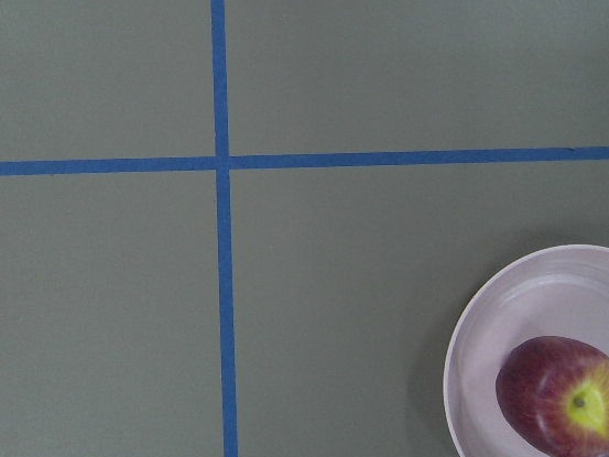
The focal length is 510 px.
| sensor-to-surface at [497, 327] distance (inches) | 15.0 |
| the surface at [257, 428] depth (inches) | 14.7 |
| 3D dist the surface at [250, 442] to the surface at [153, 21] (inches) | 12.5 |
| lens-to-surface at [193, 443] distance (inches) | 14.6 |
